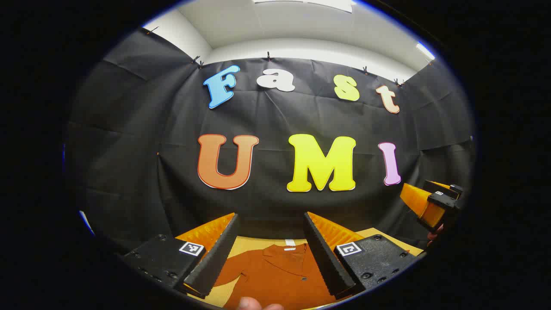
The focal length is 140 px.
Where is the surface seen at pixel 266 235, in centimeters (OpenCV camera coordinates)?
(-4.4, 45.4, 60.6)

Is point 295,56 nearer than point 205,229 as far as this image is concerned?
No

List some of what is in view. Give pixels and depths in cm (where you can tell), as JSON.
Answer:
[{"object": "shirt", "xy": [275, 275]}, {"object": "table", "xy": [254, 243], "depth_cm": 57.0}, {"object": "wall", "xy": [129, 150]}]

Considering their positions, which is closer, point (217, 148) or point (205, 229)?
point (205, 229)

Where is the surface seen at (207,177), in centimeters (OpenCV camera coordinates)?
(-32.2, 10.6, 60.1)

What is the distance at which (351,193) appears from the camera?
59.6 cm

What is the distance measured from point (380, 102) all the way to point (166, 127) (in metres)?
1.364

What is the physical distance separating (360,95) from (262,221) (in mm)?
1023

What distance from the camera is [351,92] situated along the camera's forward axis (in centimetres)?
69.9

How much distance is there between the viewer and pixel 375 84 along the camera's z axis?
2.231 ft

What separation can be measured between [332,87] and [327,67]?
21.6cm

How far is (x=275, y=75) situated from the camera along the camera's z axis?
0.692 metres

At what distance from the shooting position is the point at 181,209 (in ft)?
1.952

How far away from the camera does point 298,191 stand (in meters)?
0.603

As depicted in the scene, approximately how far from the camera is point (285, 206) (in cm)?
60.1

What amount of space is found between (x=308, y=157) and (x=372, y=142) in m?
0.388

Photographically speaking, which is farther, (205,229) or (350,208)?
(350,208)

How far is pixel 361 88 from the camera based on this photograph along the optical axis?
690 mm
